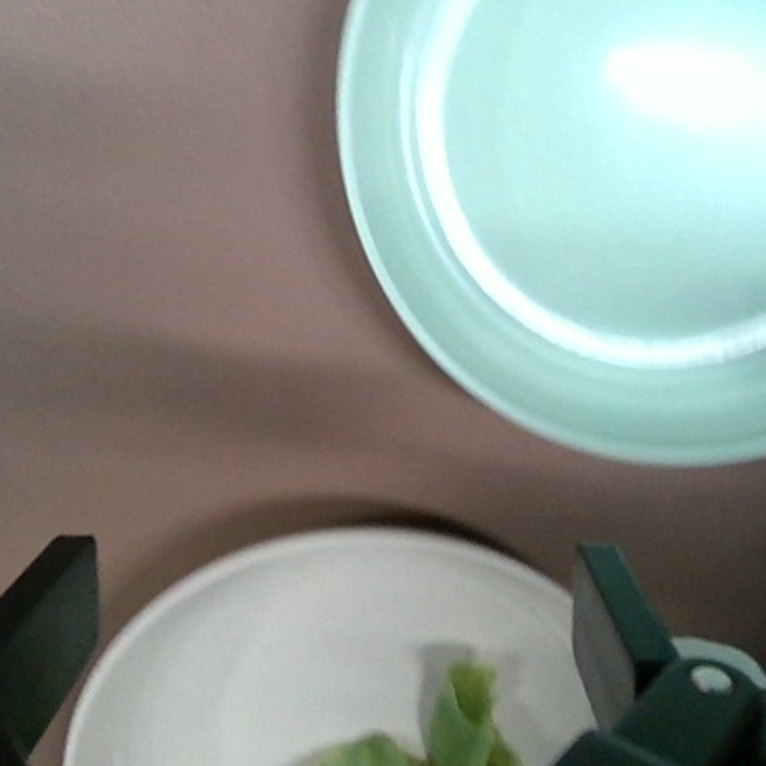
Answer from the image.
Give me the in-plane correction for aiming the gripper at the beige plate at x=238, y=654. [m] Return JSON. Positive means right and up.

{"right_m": -0.040, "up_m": -0.074}

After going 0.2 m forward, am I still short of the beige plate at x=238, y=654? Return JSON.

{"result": false}

